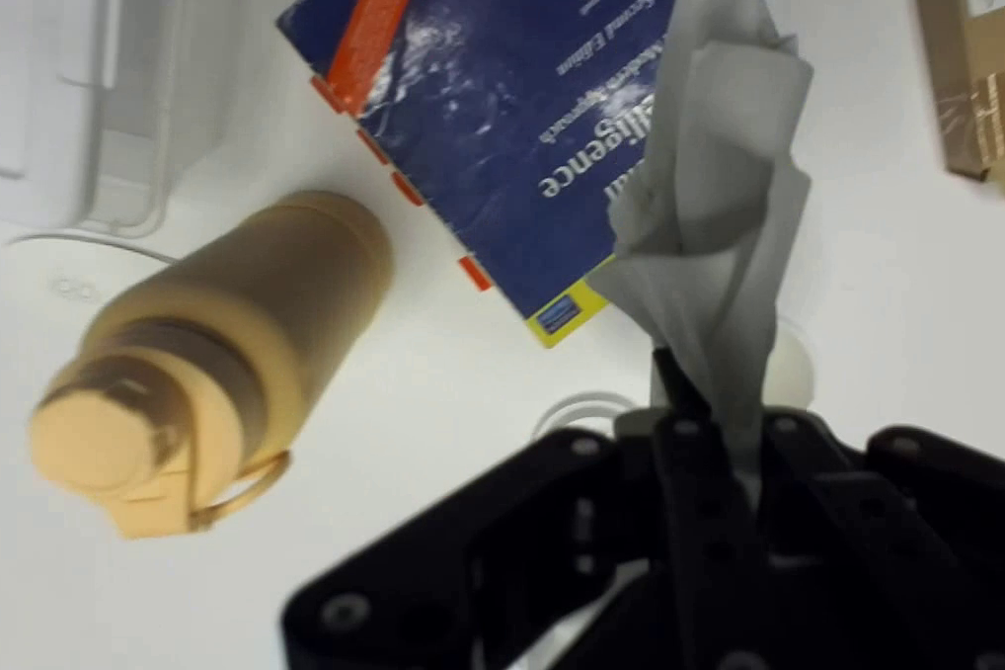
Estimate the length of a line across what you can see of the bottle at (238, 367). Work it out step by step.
Real size ≈ 8.3 cm
Edges: (126, 291), (307, 414)
Apparent size = √((307 - 126)² + (414 - 291)²) = 219 px
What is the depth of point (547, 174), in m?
0.419
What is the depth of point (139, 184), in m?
0.347
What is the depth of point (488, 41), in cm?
39.7
